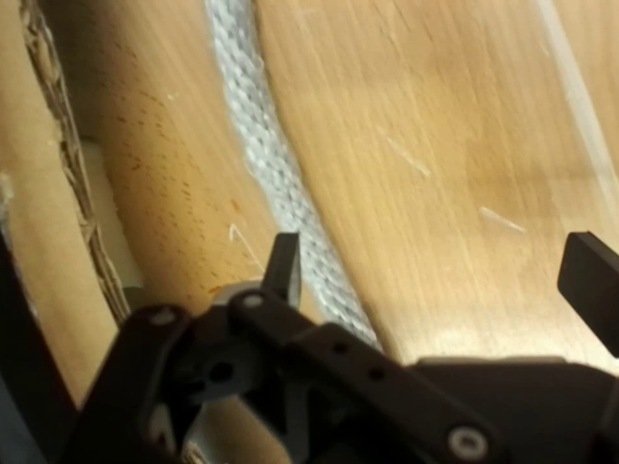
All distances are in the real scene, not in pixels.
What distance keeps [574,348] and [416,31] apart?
136mm

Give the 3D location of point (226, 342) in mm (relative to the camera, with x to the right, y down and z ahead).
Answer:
(-19, 26, 112)

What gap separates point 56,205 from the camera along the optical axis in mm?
174

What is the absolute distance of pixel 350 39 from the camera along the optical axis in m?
0.17

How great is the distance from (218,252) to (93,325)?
5.8 cm

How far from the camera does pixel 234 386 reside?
0.12 m

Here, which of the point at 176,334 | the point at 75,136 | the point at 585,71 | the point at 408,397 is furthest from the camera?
the point at 75,136

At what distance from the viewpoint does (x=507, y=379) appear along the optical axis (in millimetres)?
87

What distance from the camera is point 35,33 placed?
0.16 metres

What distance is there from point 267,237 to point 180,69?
0.08 metres

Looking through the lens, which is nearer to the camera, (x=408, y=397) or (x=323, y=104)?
(x=408, y=397)

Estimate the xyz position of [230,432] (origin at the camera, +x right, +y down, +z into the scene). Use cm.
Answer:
(-4.2, 10.7, 25.6)

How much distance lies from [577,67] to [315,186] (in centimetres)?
10.2

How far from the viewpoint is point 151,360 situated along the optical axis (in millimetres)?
93

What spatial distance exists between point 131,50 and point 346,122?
0.10 m

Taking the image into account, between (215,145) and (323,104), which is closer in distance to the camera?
(323,104)

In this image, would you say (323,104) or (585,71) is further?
(323,104)

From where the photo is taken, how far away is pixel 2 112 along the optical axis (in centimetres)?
16.7

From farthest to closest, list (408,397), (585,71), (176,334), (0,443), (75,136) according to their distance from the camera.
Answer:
(0,443) > (75,136) > (585,71) > (176,334) > (408,397)

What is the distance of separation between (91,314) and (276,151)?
0.309 feet

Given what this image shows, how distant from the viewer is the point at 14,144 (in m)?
0.17

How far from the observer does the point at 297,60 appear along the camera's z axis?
178 millimetres

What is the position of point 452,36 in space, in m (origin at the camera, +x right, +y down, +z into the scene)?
(0.049, -0.066, 0.157)
